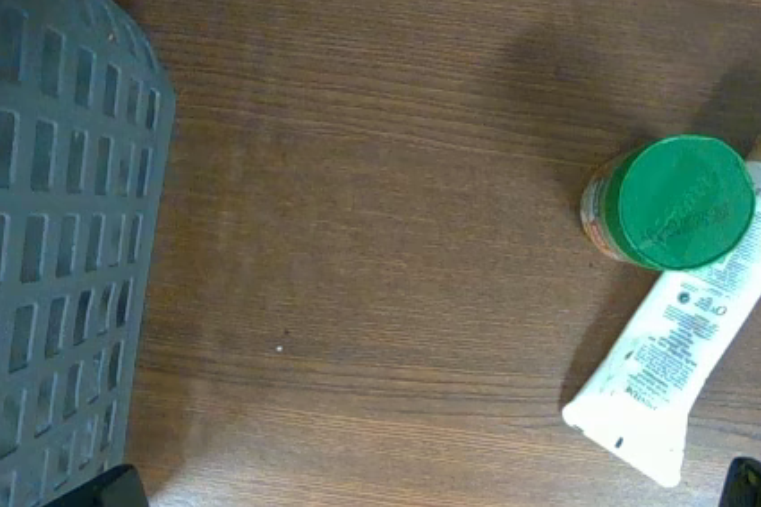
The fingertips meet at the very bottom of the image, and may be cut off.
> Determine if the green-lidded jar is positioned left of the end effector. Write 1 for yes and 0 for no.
0
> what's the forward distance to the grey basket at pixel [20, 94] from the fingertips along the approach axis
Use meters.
0.141
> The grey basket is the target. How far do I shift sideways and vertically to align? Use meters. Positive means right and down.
[-0.148, -0.045]
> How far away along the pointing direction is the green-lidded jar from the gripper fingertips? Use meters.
0.197
